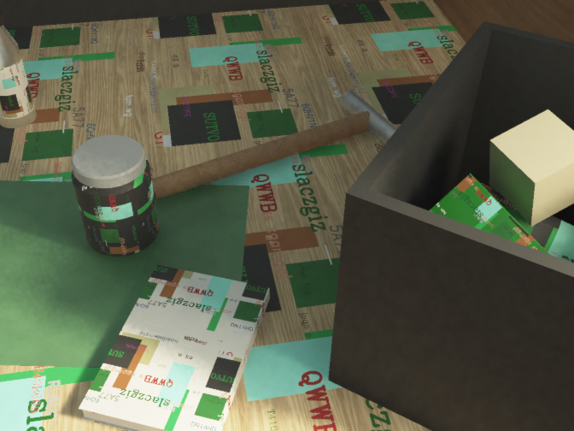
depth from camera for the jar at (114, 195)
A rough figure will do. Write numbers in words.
Sixty-seven centimetres
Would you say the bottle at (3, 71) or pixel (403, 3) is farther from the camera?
Pixel (403, 3)
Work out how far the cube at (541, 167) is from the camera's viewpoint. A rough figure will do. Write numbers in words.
Fifty-four centimetres
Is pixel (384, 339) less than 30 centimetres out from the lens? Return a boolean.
False
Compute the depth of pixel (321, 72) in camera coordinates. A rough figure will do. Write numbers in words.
One hundred three centimetres
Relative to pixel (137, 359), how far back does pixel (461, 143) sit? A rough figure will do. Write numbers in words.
Eleven centimetres
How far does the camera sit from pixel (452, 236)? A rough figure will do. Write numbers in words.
Forty-five centimetres
